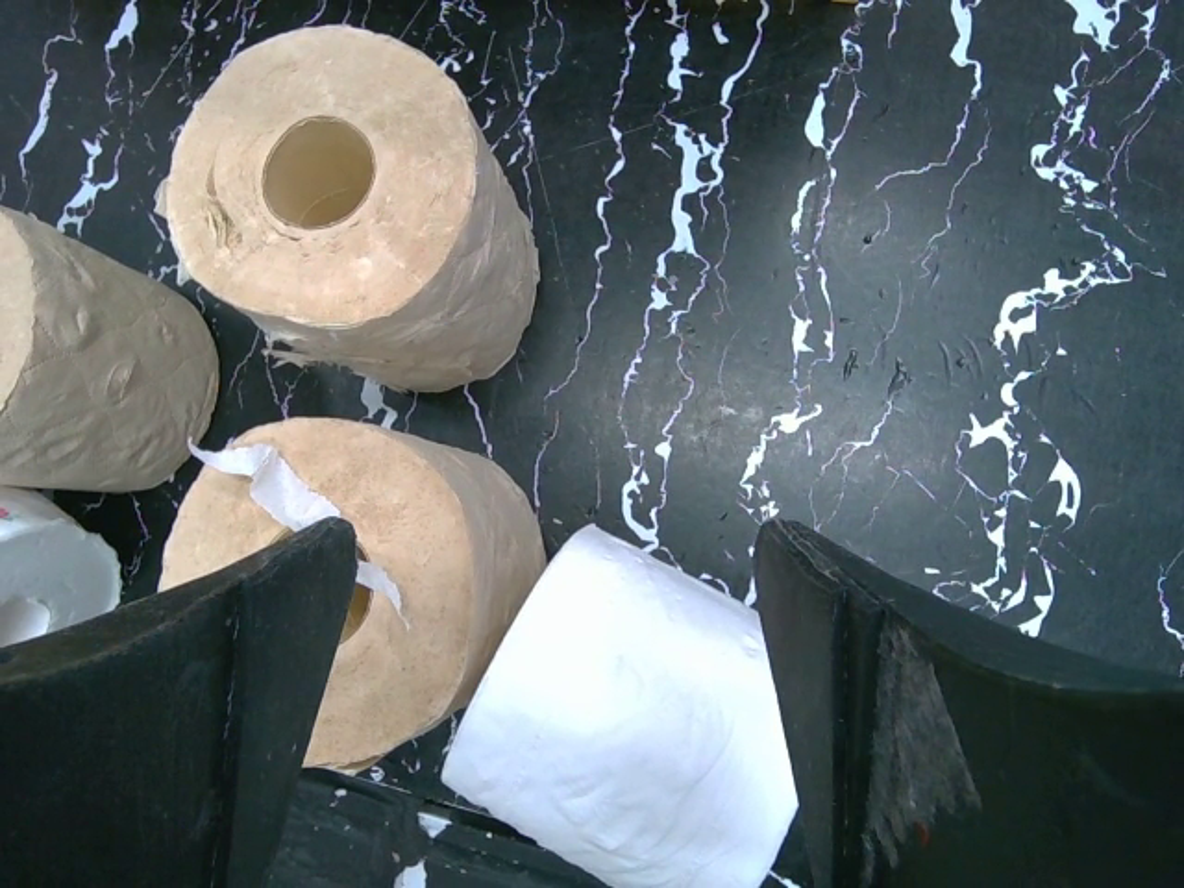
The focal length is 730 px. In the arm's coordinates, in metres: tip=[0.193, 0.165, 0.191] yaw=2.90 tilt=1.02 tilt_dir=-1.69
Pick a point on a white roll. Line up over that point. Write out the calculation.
White roll: at (629, 713)
Going straight down, the gripper lands at: (629, 536)
Error right in the image ≈ 0.006 m
Error up in the image ≈ -0.053 m
Image right, in the arm's axes = (cos(yaw), sin(yaw)) = (cos(2.90), sin(2.90)) = (-0.971, 0.239)
Image up, in the arm's axes = (-sin(yaw), cos(yaw)) = (-0.239, -0.971)
Move = error right * image right + error up * image up = 0.006 * (-0.971, 0.239) + (-0.053) * (-0.239, -0.971) = (0.007, 0.053) m
New position = tip + move = (0.193, 0.165) + (0.007, 0.053) = (0.200, 0.218) m
Length of the move = sqrt(0.007^2 + 0.053^2) = 0.053 m
Lined up to begin with (within 0.02 m)? 0.053 >= 0.02, so no
